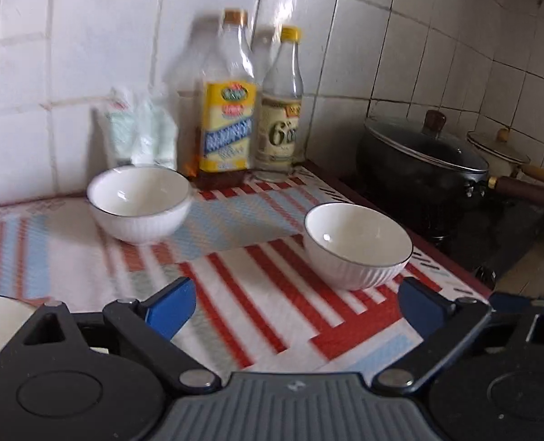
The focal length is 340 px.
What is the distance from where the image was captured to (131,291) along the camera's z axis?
11.96 inches

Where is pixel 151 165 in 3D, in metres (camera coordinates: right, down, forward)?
(-0.154, -0.068, 0.405)

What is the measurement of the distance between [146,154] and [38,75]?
0.194 metres

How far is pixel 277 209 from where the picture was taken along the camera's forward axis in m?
0.482

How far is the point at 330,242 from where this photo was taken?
382mm

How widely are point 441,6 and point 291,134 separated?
0.555 meters

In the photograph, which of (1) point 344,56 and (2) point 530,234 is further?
(2) point 530,234

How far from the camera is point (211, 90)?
41.7cm

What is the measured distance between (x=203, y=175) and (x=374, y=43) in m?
0.435

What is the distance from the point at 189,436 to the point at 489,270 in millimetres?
603

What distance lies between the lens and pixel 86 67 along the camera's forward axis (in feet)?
1.189

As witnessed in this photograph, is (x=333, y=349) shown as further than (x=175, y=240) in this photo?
No

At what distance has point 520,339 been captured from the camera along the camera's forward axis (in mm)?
62

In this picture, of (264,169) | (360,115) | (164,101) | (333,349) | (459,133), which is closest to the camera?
(333,349)

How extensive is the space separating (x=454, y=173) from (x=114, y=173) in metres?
0.485

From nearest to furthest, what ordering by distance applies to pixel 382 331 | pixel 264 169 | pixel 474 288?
pixel 382 331
pixel 474 288
pixel 264 169

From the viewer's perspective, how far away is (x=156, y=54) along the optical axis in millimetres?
407

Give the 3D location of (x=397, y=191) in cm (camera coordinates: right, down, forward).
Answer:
(20.5, -4.6, 52.5)

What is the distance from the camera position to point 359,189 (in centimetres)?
59.4

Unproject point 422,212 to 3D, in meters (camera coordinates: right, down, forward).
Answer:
(0.251, -0.012, 0.525)

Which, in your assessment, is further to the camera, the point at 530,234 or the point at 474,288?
the point at 530,234

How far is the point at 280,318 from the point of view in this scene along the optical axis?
12.13 inches

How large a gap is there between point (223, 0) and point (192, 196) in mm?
291
